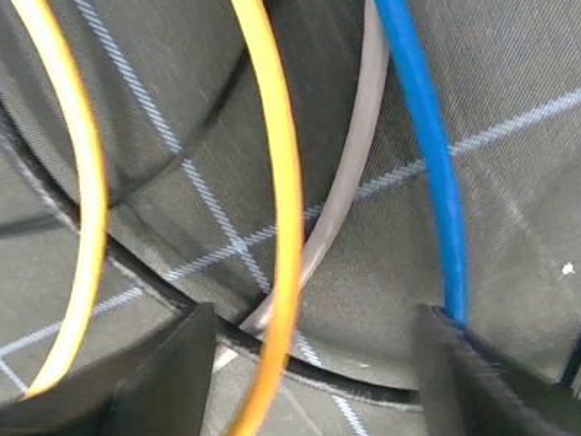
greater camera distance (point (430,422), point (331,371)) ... point (331,371)
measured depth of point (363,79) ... 13.0 centimetres
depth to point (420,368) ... 14.0 centimetres
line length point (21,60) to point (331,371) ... 11.9 centimetres
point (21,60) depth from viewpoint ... 14.9 centimetres
